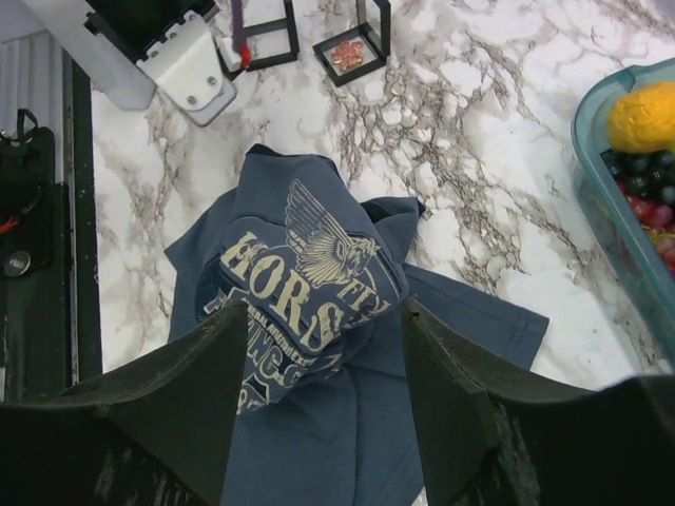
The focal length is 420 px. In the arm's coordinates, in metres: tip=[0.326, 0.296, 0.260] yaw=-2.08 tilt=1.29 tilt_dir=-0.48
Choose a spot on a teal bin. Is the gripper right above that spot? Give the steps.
Teal bin: pixel (655, 279)
Spot straight below the gripper: (356, 384)
Offset right in the picture ≈ 0.220 m
Offset up in the picture ≈ 0.059 m
Picture right, in the arm's axes = (cos(yaw), sin(yaw)) = (cos(-2.08), sin(-2.08)) = (-0.487, -0.873)
Picture up, in the arm's axes = (-sin(yaw), cos(yaw)) = (0.873, -0.487)
Move = offset right * picture right + offset up * picture up = 0.220 * (-0.487, -0.873) + 0.059 * (0.873, -0.487) = (-0.056, -0.221) m
New position = tip + move = (0.326, 0.296) + (-0.056, -0.221) = (0.270, 0.075) m
Length of the move = sqrt((-0.056)^2 + (-0.221)^2) = 0.228 m
Lined up (within 0.02 m)? 0.228 >= 0.02, so no
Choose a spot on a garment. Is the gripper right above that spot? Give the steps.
Garment: pixel (324, 434)
Spot straight below the gripper: (356, 384)
Offset right in the picture ≈ -0.027 m
Offset up in the picture ≈ -0.040 m
Picture right, in the arm's axes = (cos(yaw), sin(yaw)) = (cos(-2.08), sin(-2.08)) = (-0.487, -0.873)
Picture up, in the arm's axes = (-sin(yaw), cos(yaw)) = (0.873, -0.487)
Move = offset right * picture right + offset up * picture up = -0.027 * (-0.487, -0.873) + (-0.040) * (0.873, -0.487) = (-0.022, 0.043) m
New position = tip + move = (0.326, 0.296) + (-0.022, 0.043) = (0.304, 0.339) m
Length of the move = sqrt((-0.022)^2 + 0.043^2) = 0.048 m
Lined up (within 0.02 m)? 0.048 >= 0.02, so no
